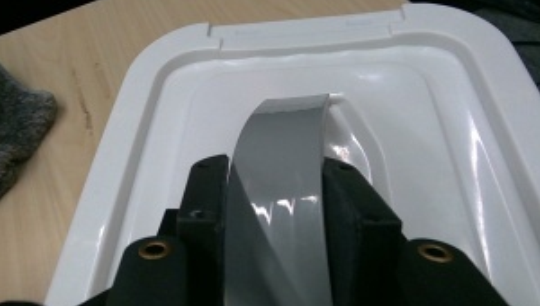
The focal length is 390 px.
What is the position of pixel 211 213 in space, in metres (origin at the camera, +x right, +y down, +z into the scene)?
(-0.011, 0.011, 0.072)

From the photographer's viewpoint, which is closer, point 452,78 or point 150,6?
point 452,78

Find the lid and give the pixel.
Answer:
(427, 123)

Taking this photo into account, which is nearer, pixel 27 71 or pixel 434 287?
pixel 434 287

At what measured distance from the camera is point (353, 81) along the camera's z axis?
0.180 m

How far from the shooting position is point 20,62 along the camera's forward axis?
15.66 inches

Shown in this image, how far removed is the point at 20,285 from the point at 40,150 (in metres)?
0.121

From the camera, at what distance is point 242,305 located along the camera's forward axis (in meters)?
0.078

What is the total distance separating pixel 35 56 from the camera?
402mm

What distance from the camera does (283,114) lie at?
4.22 inches

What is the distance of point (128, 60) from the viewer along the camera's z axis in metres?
0.389

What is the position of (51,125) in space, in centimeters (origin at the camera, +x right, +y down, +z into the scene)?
(-20.0, -2.6, 34.0)

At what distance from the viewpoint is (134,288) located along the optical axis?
56 mm

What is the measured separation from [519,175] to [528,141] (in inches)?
0.59

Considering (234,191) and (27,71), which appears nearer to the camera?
(234,191)

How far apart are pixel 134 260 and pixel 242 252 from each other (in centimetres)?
2.6

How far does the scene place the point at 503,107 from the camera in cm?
14.5
